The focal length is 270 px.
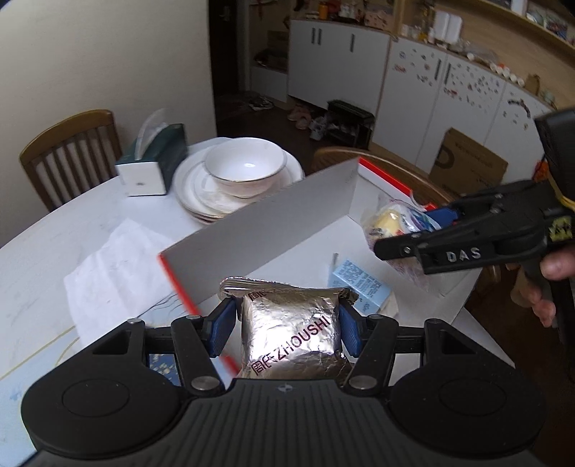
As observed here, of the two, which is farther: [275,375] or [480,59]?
[480,59]

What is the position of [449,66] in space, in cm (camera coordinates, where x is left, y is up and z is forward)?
(-101.1, 106.9, 117.0)

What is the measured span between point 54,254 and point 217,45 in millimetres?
2858

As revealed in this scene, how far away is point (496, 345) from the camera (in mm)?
272

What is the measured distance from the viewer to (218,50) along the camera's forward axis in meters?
2.296

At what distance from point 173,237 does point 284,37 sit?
98.55 inches

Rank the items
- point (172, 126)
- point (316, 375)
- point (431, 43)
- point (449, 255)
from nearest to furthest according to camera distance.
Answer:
point (316, 375) → point (449, 255) → point (172, 126) → point (431, 43)

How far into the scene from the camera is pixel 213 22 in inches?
79.94

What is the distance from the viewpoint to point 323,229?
1.305 feet

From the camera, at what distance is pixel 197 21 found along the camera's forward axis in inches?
32.69

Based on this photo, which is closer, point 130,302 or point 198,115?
point 130,302

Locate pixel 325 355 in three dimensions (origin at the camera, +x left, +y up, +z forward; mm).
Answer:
(-19, -55, 119)

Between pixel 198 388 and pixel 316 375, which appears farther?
pixel 316 375

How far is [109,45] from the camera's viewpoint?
0.662 m

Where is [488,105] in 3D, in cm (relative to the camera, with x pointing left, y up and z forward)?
(-121.2, 80.1, 111.1)

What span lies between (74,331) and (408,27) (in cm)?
217.7

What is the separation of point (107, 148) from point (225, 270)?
0.964 m

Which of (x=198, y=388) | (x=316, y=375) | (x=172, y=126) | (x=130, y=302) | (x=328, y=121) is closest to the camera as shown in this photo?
(x=198, y=388)

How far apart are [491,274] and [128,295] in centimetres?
55.0

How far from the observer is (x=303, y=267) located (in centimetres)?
35.2

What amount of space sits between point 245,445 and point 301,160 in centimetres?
196.6

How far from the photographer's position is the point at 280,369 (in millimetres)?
117

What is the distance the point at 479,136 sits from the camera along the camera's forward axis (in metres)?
1.257
